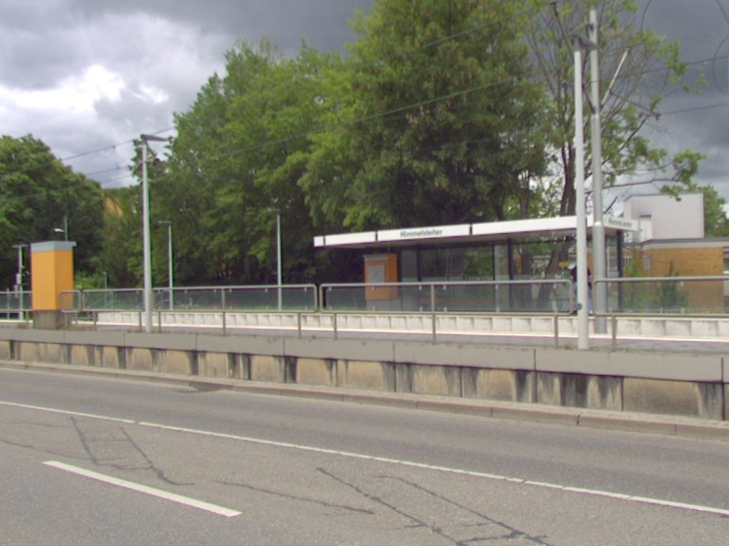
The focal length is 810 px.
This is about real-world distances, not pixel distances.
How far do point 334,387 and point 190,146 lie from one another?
3683 cm

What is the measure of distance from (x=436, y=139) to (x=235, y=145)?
19.1m

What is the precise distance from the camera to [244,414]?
10658mm

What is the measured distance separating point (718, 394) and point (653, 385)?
0.73 meters

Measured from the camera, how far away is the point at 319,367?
520 inches

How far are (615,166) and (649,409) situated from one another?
32.5m

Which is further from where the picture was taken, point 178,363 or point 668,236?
point 668,236

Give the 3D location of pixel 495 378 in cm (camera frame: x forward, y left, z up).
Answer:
(1099, -181, -141)

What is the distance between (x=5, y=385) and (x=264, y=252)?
27993mm

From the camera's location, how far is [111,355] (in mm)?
17188

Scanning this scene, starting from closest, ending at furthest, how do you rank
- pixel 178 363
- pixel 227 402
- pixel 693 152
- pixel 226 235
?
1. pixel 227 402
2. pixel 178 363
3. pixel 693 152
4. pixel 226 235

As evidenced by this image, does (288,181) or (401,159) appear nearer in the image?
(401,159)

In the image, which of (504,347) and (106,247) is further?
(106,247)

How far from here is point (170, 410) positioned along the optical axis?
11.2 metres

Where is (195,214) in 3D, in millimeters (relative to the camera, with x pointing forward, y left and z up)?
(55797, 11579, 3863)

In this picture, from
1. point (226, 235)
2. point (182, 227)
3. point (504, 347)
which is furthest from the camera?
point (182, 227)

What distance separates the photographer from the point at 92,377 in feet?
53.9

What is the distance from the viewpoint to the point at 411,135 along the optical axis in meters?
26.2

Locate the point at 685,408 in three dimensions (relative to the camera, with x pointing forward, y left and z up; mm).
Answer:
(9318, -3763, -1544)

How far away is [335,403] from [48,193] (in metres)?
57.4

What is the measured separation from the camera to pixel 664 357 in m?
9.46

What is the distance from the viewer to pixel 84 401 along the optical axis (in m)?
12.4

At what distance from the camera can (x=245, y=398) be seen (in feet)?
40.8
